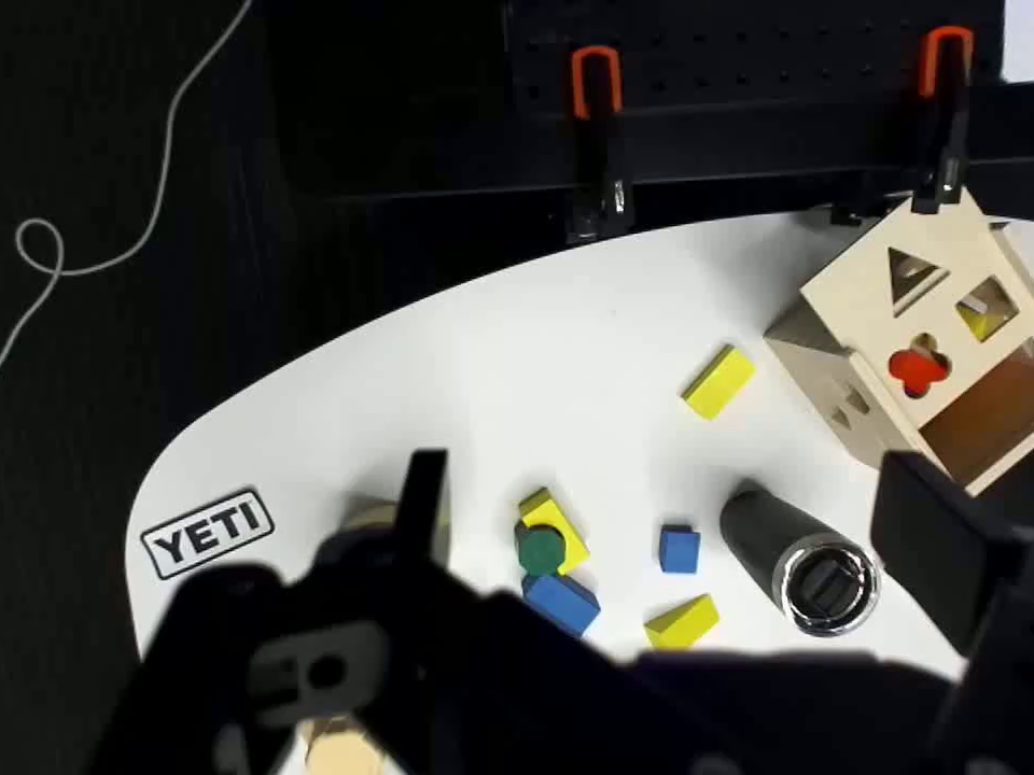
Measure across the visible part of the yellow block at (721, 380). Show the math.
True size ~ 5.7 cm
Endpoints: (695, 410), (743, 355)
Apparent size = sqrt((743 - 695)**2 + (410 - 355)**2) = 73 px
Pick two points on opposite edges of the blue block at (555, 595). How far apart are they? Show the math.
True size ~ 6.8 cm
Endpoints: (527, 576), (592, 620)
Apparent size = sqrt((592 - 527)**2 + (620 - 576)**2) = 78 px
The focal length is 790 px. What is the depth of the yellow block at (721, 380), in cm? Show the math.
Distance from the camera = focal length * true size / apparent size = 790 * 5.7 / 73 = 61.7 cm
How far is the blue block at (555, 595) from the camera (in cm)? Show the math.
Distance from the camera = focal length * true size / apparent size = 790 * 6.8 / 78 = 68.9 cm
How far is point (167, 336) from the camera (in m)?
1.334
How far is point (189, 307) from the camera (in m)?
1.327
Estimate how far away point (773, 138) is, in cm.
50.5
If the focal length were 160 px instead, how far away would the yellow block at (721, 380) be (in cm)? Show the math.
Distance from the camera = focal length * true size / apparent size = 160 * 5.7 / 73 = 12.5 cm
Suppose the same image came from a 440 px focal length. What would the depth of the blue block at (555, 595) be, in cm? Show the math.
Distance from the camera = focal length * true size / apparent size = 440 * 6.8 / 78 = 38.4 cm
